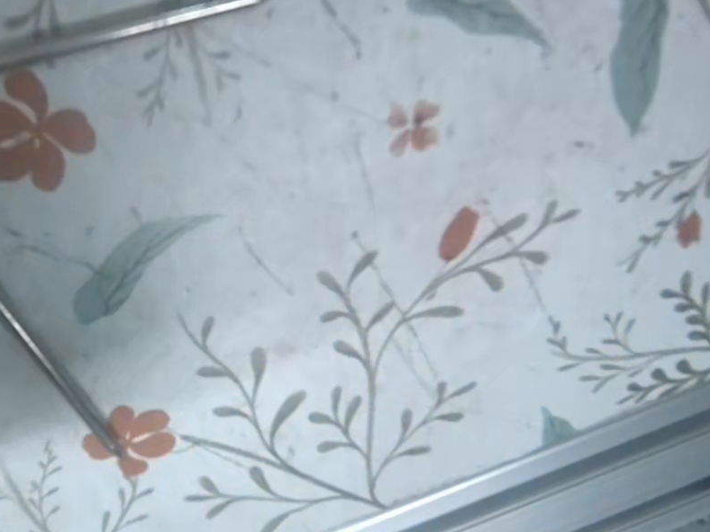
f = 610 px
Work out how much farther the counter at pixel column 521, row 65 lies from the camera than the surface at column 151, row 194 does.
Approximately 26 millimeters.
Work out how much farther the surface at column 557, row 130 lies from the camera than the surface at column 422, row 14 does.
Approximately 24 millimeters.
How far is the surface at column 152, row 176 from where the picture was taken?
Approximately 101 millimeters.
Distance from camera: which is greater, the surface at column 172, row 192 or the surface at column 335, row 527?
The surface at column 335, row 527.
